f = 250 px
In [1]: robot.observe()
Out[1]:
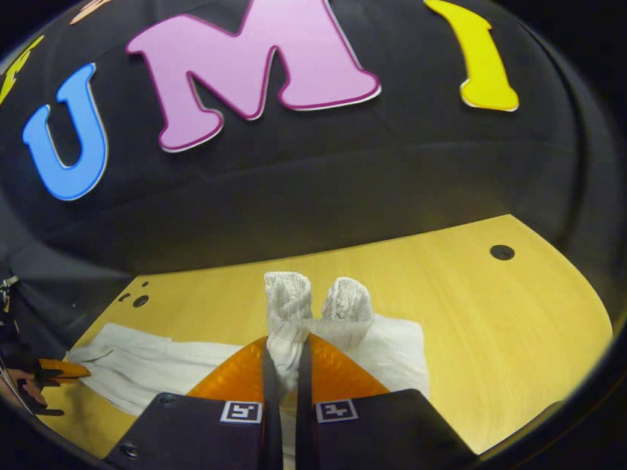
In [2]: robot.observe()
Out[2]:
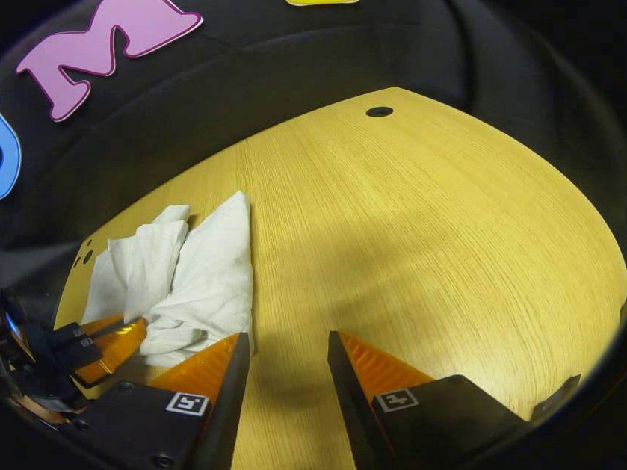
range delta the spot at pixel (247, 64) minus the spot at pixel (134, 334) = 15.7 cm.
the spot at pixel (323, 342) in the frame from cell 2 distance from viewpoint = 17.5 cm.
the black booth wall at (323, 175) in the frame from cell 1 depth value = 39.9 cm.
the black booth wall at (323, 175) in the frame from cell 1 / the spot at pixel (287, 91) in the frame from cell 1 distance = 17.1 cm.
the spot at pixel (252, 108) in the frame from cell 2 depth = 41.3 cm.
